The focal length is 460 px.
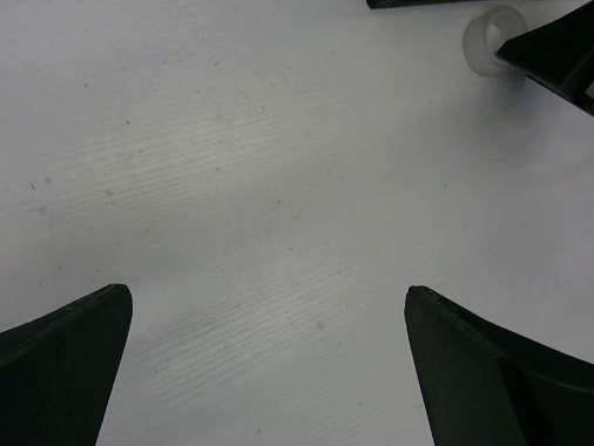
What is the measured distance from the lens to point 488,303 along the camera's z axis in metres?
0.371

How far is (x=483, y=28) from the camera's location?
1.164ft

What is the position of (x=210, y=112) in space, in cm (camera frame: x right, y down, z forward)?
(-5.1, -6.6, 27.4)

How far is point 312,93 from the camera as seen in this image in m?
0.304

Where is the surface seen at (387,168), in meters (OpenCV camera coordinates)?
(0.064, -0.038, 0.329)

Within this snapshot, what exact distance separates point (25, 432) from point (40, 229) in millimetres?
171

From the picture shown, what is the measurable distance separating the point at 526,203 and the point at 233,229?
10.17 inches

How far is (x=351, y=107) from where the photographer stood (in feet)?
1.038

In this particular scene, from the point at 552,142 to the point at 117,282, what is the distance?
37.1 centimetres

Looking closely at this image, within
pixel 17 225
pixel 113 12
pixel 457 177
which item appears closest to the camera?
pixel 17 225

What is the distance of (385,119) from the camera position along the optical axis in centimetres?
32.9

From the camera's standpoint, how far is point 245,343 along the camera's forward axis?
0.282 meters

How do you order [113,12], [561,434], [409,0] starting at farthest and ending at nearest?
[409,0]
[113,12]
[561,434]

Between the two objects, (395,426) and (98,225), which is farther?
(395,426)

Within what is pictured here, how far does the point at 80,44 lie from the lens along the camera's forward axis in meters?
0.244

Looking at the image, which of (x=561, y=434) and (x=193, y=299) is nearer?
(x=561, y=434)

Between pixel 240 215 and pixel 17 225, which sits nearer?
pixel 17 225

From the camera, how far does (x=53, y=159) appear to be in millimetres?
237

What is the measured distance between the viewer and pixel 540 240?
0.398 m

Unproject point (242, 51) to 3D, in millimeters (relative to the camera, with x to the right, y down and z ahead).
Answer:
(-33, -105, 283)

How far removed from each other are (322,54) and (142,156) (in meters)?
0.136

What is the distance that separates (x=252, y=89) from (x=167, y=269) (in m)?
0.121

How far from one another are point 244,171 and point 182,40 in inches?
3.28
